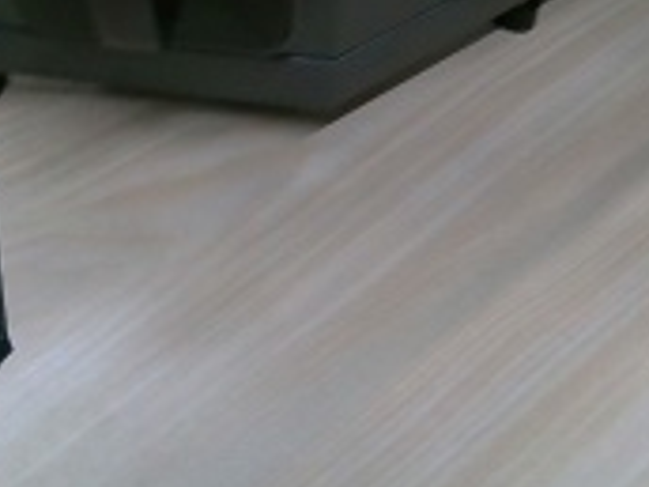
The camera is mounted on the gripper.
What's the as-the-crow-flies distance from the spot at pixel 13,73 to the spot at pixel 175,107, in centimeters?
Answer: 4.5
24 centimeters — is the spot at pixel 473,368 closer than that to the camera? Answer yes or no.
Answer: Yes
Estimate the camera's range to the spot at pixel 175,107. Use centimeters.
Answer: 20.9
